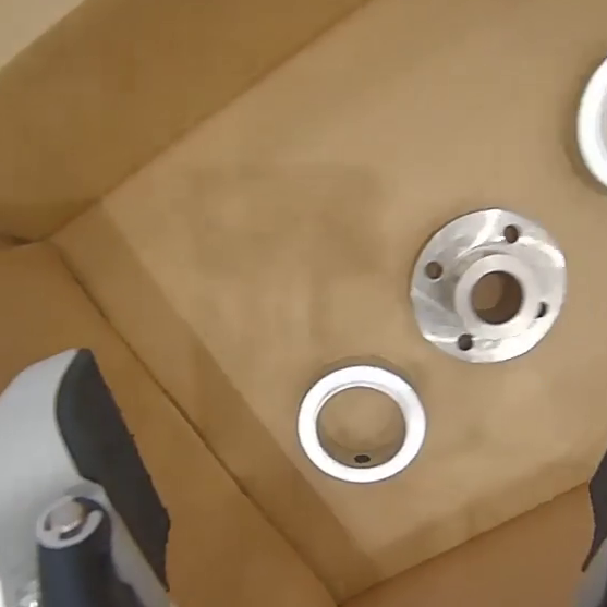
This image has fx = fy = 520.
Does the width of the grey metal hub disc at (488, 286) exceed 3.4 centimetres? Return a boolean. true
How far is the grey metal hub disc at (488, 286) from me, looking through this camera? ~7.6 inches
